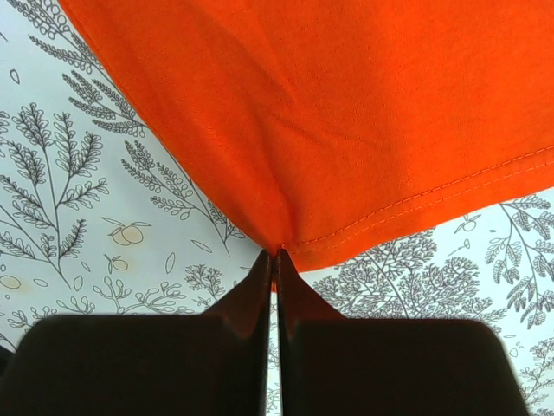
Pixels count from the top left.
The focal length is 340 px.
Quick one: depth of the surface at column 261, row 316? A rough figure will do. 3 inches.
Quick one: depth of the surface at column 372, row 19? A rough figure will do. 4 inches.
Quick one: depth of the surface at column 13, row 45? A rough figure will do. 4 inches.
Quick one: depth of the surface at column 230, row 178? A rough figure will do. 5 inches.
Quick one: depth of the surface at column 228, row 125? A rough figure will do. 5 inches.
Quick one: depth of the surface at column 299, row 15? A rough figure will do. 4 inches.
